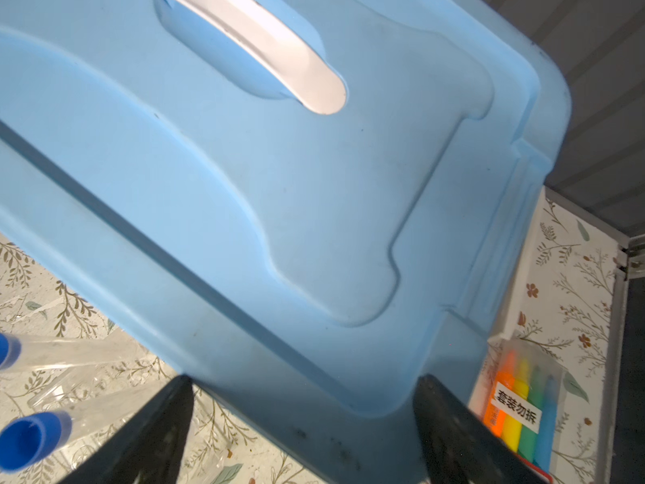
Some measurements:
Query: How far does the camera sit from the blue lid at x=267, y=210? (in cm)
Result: ~10.6 cm
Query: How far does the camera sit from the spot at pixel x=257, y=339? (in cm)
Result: ~9.3 cm
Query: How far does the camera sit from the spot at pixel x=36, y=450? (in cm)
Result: ~9.1 cm
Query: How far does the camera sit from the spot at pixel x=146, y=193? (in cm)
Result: ~9.5 cm
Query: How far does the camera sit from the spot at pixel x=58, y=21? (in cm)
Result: ~10.0 cm
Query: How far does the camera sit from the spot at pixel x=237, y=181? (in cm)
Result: ~10.5 cm
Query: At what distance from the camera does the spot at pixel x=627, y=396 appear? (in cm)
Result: ~37.4 cm
